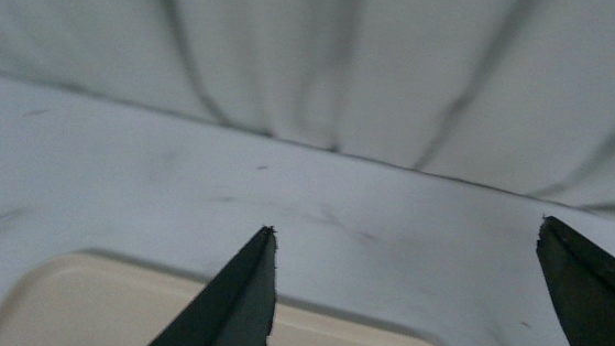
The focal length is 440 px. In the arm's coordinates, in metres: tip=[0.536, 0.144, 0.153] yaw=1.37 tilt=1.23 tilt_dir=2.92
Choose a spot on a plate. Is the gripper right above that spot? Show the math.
Plate: at (131, 325)
Going straight down, the gripper lands: below the image
Error right in the image ≈ -0.137 m
Error up in the image ≈ 0.038 m
Image right, in the arm's axes = (cos(yaw), sin(yaw)) = (cos(1.37), sin(1.37)) = (0.199, 0.980)
Image up, in the arm's axes = (-sin(yaw), cos(yaw)) = (-0.980, 0.199)
Move = error right * image right + error up * image up = -0.137 * (0.199, 0.980) + 0.038 * (-0.980, 0.199) = (-0.065, -0.127) m
Goal = tip + move = (0.536, 0.144) + (-0.065, -0.127) = (0.471, 0.017) m
Distance to move = sqrt((-0.065)^2 + (-0.127)^2) = 0.143 m
Lined up (within 0.02 m)? 0.143 >= 0.02, so no
